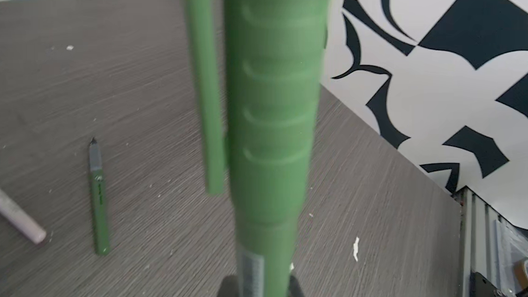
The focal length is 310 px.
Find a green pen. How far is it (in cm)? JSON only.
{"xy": [95, 170], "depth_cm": 32.6}
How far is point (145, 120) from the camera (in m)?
0.40
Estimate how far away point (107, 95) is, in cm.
40.3
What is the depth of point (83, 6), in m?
0.50
